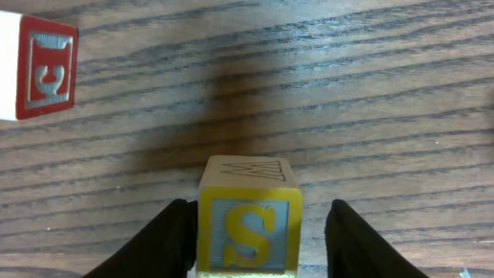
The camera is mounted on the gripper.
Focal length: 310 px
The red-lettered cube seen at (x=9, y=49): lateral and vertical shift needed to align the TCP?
left by 6.4cm, then up by 5.0cm
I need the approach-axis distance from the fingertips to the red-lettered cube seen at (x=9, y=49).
approximately 1.0cm
